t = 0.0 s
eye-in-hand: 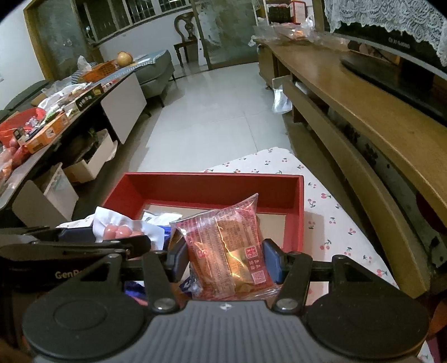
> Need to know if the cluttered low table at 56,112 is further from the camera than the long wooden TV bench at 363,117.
Yes
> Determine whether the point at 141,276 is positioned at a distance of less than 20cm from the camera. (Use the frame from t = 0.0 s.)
Yes
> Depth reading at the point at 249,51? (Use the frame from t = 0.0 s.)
206.6cm
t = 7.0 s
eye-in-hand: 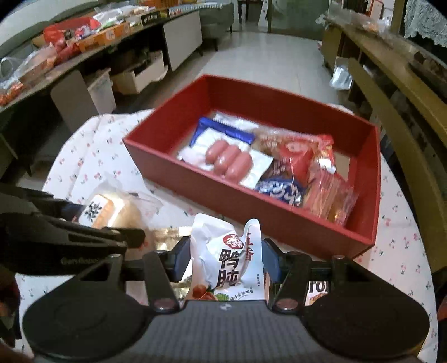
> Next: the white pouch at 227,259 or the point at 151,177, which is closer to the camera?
The white pouch at 227,259
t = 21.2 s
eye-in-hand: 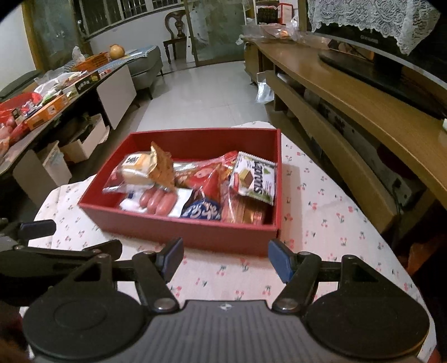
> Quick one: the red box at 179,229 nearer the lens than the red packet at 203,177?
Yes
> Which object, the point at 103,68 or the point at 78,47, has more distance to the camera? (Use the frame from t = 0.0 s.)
The point at 78,47
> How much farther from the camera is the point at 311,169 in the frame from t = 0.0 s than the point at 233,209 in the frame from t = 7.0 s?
35.0cm
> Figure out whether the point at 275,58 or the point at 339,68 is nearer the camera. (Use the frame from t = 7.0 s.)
The point at 339,68
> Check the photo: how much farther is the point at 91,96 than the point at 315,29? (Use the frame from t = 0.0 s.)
12.0cm
